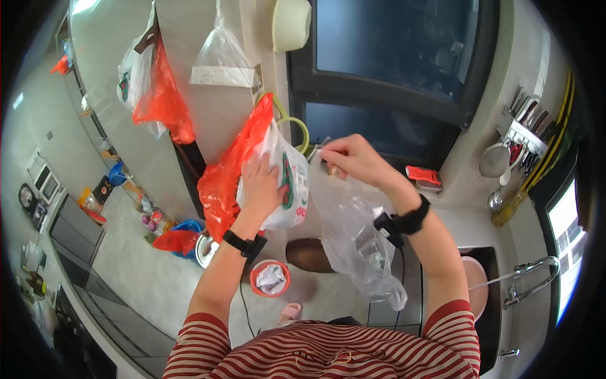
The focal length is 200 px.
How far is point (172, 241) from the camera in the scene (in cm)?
111.6

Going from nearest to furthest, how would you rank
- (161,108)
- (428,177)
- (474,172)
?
1. (161,108)
2. (474,172)
3. (428,177)

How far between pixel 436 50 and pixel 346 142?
217.1 cm

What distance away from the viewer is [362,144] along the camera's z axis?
0.285 metres

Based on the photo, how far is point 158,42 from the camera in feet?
1.044

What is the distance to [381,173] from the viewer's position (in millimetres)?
271

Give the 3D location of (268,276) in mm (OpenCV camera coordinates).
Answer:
(-174, 614, 1153)

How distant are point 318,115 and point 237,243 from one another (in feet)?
2.564

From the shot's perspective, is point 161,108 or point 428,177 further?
point 428,177

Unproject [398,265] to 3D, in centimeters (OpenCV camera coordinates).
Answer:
(48.4, 39.1, 75.3)

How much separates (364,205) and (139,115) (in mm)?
637

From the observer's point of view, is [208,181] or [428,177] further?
[428,177]

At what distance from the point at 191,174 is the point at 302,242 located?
87.0 centimetres

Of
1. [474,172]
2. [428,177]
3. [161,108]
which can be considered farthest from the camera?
[428,177]

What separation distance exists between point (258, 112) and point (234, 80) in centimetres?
10.4

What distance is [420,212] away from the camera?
252mm

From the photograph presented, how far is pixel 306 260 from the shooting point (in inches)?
51.56

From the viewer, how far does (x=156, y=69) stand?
13.81 inches

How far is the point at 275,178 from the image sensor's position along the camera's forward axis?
0.421 meters

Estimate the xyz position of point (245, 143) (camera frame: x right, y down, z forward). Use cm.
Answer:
(-12.3, -9.5, 46.2)

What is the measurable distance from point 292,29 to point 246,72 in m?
0.140

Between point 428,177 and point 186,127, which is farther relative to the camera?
point 428,177

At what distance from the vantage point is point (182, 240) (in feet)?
3.665
